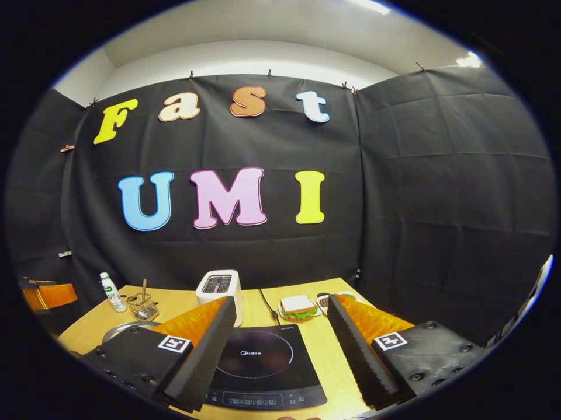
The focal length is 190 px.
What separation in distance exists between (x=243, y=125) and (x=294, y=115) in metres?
0.329

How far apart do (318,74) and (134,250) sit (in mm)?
1899

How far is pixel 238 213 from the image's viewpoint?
923 millimetres

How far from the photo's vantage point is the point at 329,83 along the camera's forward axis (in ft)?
3.784

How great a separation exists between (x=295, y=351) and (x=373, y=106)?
1.487 metres

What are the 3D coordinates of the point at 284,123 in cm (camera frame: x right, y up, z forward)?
(2.6, 57.5, 100.7)

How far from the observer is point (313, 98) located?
3.502ft

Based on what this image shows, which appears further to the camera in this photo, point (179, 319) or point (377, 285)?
point (377, 285)

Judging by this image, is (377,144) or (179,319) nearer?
(179,319)

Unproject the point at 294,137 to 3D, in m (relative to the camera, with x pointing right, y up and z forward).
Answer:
(0.083, 0.478, 1.019)

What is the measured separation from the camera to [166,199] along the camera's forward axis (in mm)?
819

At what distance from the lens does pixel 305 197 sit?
1.012 metres

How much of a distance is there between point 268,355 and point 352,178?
43.47 inches

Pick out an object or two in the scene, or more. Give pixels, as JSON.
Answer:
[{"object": "cooktop", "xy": [262, 361]}]

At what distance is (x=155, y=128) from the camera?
76.5cm

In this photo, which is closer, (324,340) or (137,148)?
(324,340)

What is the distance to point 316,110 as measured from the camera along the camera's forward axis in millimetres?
1067

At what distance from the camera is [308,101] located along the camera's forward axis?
1.056 metres
